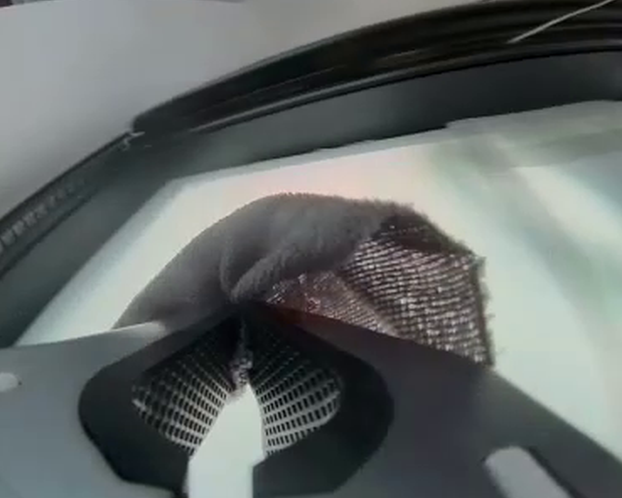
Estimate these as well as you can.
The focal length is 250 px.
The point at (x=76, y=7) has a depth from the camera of 18.7 centimeters.
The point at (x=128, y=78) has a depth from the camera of 32.5 centimeters.
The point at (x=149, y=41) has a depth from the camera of 35.4 centimeters.
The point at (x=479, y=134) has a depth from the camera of 21.7 centimeters.
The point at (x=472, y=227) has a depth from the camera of 15.4 centimeters.
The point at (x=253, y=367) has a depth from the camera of 10.8 centimeters.
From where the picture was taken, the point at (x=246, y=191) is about 26.0 centimeters away.
